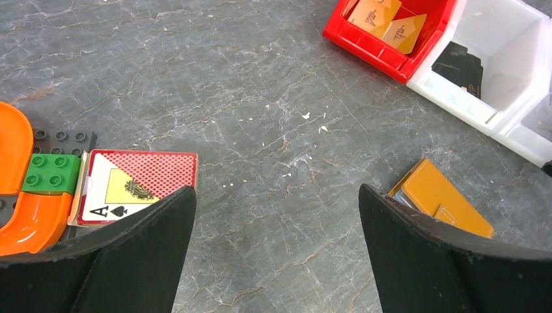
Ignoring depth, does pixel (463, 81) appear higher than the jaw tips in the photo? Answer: yes
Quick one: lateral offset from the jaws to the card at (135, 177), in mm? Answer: 125 mm to the left
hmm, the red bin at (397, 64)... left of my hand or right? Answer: right
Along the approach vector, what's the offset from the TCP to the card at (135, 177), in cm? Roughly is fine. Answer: 6 cm
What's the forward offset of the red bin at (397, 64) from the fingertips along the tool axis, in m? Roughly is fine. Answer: 0.22 m
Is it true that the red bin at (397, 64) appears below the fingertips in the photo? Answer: no
